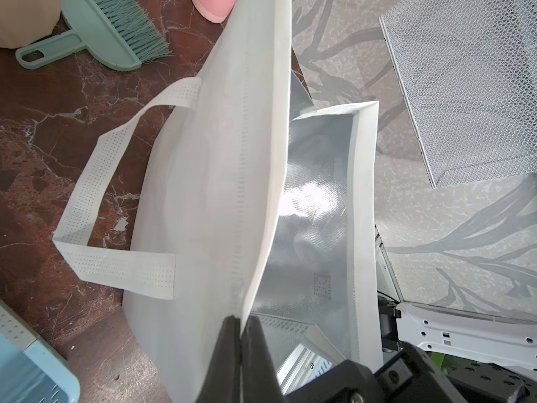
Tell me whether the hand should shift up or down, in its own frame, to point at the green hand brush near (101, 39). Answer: Move up.
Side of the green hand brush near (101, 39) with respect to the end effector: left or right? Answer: Going by the photo, left.
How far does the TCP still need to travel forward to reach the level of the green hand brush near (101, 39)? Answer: Around 0.327 m to go.
